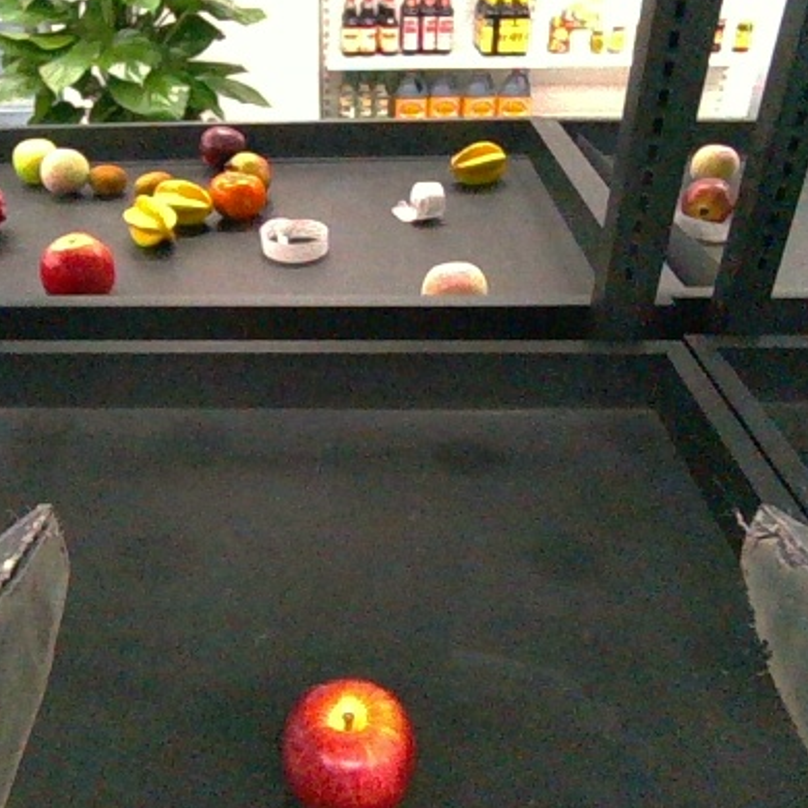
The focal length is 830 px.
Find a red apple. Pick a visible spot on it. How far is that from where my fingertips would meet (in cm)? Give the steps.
Where the fingertips would meet: pixel (383, 526), depth ≈ 10.0 cm
Red apple: pixel (349, 748), depth ≈ 45.8 cm
Forward = object depth - fingertip depth = 45.8 - 10.0 = 35.8 cm
Right of the fingertips ≈ 0.9 cm
Down from the fingertips ≈ 20.5 cm
Total distance = √(forward² + right² + down²) = √(35.8² + 0.9² + 20.5²) = 41.3 cm
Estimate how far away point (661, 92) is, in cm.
71.0
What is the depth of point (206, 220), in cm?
127.6
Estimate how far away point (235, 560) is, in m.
0.672
